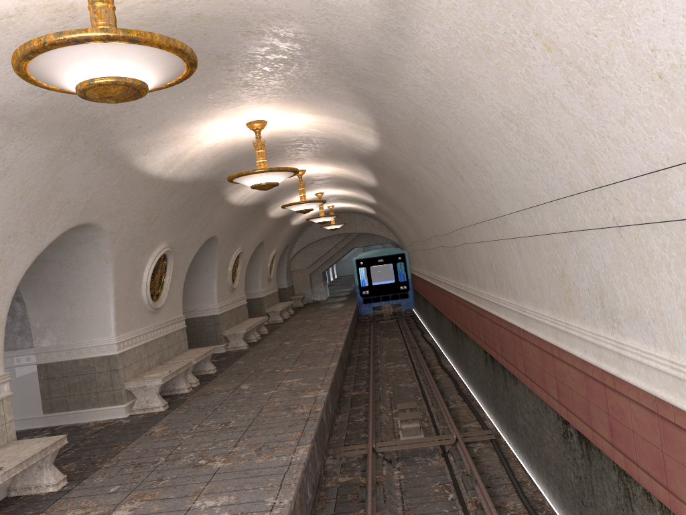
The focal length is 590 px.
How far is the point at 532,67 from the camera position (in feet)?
10.3

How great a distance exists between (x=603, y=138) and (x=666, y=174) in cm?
45

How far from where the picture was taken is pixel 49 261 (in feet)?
28.5

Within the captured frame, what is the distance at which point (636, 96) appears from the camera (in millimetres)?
2484

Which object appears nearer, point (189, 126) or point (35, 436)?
point (189, 126)

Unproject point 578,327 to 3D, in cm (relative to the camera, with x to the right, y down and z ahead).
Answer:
(178, 53, 450)

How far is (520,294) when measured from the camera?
6.26 metres

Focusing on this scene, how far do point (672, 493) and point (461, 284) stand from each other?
284 inches

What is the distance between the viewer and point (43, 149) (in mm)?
5779

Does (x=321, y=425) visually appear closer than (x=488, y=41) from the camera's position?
No

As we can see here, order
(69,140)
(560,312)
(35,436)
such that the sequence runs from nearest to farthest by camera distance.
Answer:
(560,312) < (69,140) < (35,436)

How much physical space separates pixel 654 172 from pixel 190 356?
32.4ft

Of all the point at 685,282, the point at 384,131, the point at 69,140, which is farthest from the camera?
the point at 384,131

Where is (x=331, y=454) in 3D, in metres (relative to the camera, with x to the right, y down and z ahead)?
(-0.17, 3.05, 9.23)

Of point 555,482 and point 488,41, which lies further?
point 555,482

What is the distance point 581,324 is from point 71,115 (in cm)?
489

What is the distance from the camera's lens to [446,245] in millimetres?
11127

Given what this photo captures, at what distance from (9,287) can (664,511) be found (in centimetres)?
636

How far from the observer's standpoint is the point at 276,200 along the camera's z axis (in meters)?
16.3

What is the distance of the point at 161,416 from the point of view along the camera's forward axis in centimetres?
881

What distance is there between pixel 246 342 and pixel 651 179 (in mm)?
13456

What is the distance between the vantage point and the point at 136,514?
204 inches

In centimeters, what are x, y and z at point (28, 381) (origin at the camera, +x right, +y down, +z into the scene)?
(-486, 192, 919)
